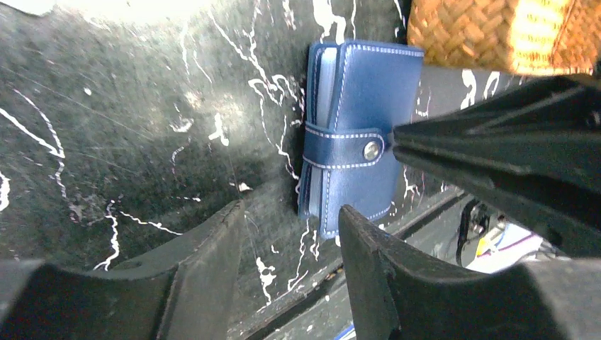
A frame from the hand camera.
### Looking at this frame, should the TCP go left to align with the card holder @ (363, 72)? Write 1 for yes and 0 for no.
0

### Is the woven tray @ (520, 49) positioned less than 90 mm from the arm's fingertips? Write 1 for yes and 0 for no.
0

### What depth does the camera see the card holder @ (363, 72) at? Report lengths in mm. Number only.
146

